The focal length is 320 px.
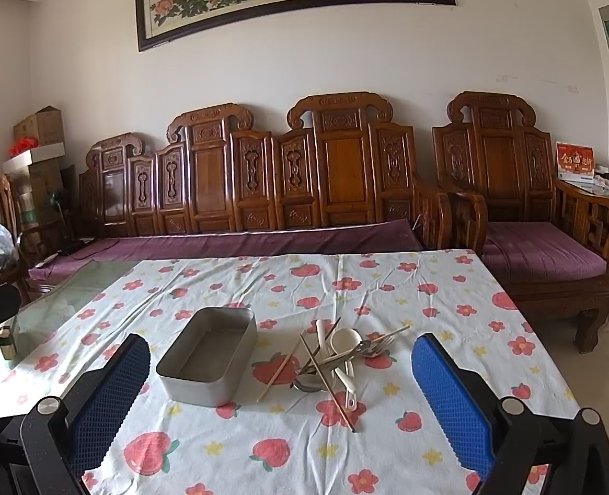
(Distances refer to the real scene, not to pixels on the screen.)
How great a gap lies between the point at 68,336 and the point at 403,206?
143.6 centimetres

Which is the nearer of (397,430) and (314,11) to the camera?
(397,430)

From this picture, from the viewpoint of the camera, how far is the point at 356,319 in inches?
24.83

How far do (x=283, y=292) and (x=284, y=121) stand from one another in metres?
1.111

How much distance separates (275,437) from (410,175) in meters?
1.357

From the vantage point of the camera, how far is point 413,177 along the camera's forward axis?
1457 millimetres

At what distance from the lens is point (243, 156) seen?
160.1cm

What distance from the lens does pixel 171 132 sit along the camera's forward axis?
5.388 ft

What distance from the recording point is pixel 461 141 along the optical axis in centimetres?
139.8

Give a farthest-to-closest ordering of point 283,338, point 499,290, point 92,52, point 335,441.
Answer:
point 92,52
point 499,290
point 283,338
point 335,441

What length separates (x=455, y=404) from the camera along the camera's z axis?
0.083m

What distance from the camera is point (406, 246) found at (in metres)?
1.219

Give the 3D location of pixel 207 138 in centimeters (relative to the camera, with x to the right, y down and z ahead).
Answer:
(-51.8, -58.8, 161.7)

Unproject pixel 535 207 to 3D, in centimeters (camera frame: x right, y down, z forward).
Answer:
(119.3, -20.3, 133.7)

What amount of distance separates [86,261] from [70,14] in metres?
1.923

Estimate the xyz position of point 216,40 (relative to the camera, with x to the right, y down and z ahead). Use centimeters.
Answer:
(-46.6, -114.7, 146.3)

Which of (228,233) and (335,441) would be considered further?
(228,233)

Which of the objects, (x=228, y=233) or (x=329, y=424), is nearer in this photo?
(x=329, y=424)

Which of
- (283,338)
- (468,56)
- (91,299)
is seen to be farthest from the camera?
(468,56)

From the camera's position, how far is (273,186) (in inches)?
62.63

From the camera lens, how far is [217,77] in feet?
5.050

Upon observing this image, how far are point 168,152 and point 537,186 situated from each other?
2.027 meters

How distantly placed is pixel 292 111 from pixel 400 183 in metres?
0.637
